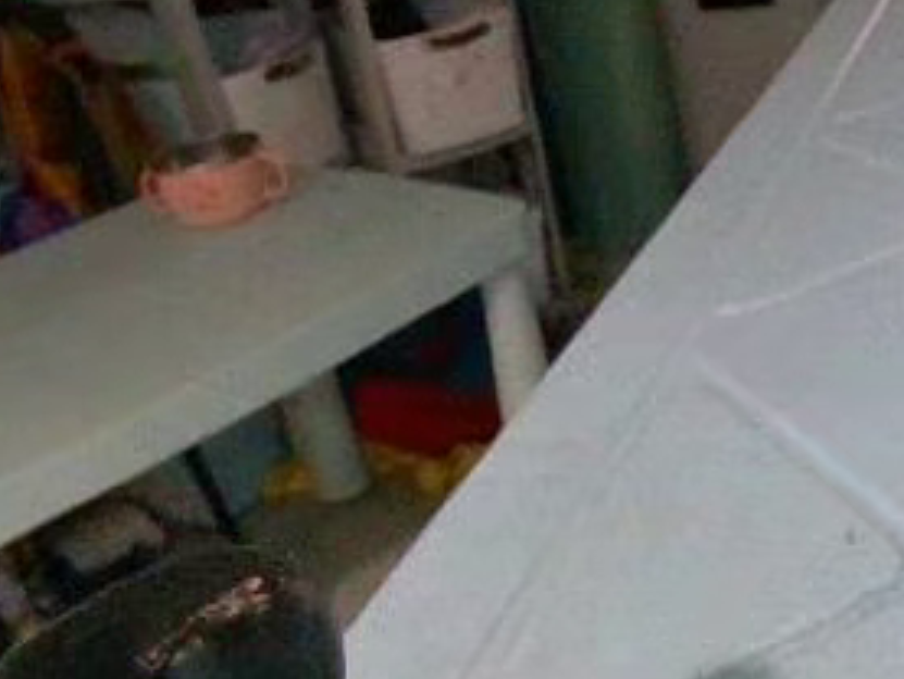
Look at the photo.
The estimated depth of the pink cup seen at x=223, y=181 from the camera is 119 cm.
Based on the photo, the length of the pink cup seen at x=223, y=181 is estimated at 13 cm.
The span of the pink cup seen at x=223, y=181 from edge to edge is 8 cm.
